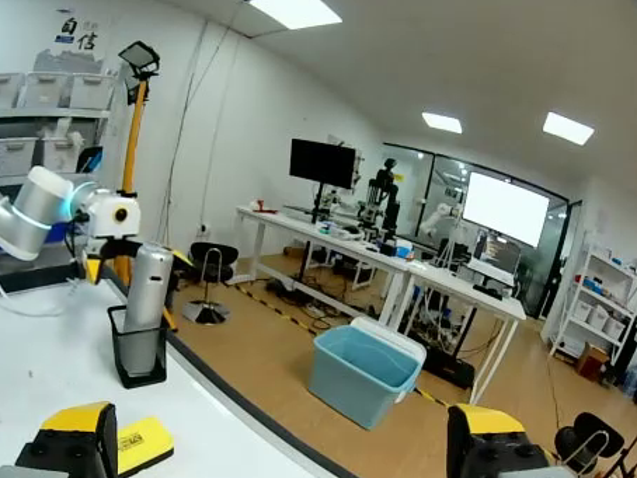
I'm wondering how far point column 138, row 460 is from point column 256, row 103. Answer in cm. Spell it out. Three hundred forty-four centimetres
the depth at point column 256, row 103 (cm)? Spell it out. Three hundred nine centimetres
Estimate how far from the lens point column 128, row 76 is. Answer in cm. Spell it out. One hundred sixty-six centimetres
At what distance from the camera does point column 265, row 104 appear (cm)? Spell it out. Three hundred twenty-one centimetres
